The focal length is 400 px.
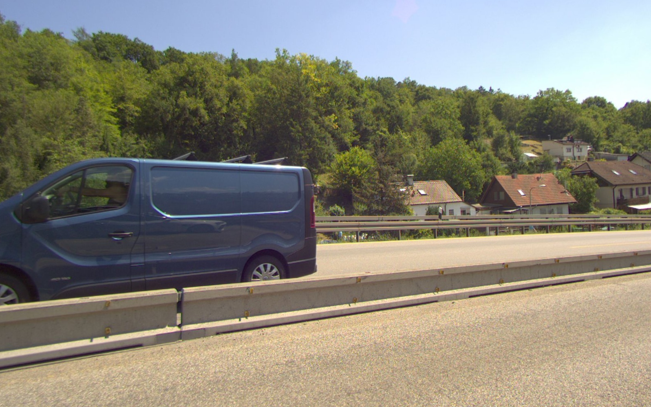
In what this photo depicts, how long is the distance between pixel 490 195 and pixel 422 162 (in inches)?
474

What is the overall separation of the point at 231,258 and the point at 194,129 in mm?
68693

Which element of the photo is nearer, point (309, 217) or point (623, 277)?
point (309, 217)

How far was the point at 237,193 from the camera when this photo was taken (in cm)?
553

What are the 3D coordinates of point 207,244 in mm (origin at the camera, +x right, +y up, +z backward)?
(-1575, -531, -5328)

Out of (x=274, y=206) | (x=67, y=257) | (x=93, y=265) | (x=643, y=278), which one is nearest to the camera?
(x=67, y=257)

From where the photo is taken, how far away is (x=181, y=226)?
5132mm

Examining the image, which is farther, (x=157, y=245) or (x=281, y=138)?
(x=281, y=138)

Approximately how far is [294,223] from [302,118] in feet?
193

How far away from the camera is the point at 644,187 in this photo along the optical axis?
66.7m

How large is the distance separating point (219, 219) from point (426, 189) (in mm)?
53866

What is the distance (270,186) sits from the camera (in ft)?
19.1

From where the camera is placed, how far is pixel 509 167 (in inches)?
2954

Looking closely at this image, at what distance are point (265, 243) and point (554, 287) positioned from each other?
208 inches

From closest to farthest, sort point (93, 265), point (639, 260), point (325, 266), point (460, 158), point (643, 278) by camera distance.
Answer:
point (93, 265)
point (325, 266)
point (643, 278)
point (639, 260)
point (460, 158)

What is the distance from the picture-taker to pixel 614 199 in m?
63.6

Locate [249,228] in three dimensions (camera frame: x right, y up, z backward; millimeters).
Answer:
(-1071, -336, -5627)

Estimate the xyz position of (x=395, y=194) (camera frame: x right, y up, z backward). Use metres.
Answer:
(7.49, 0.91, -43.47)

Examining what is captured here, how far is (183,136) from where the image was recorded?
7024cm

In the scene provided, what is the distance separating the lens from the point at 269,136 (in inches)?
2994

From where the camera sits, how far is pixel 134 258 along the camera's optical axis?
4854 mm

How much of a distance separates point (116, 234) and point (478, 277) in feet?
17.7

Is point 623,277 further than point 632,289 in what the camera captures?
Yes
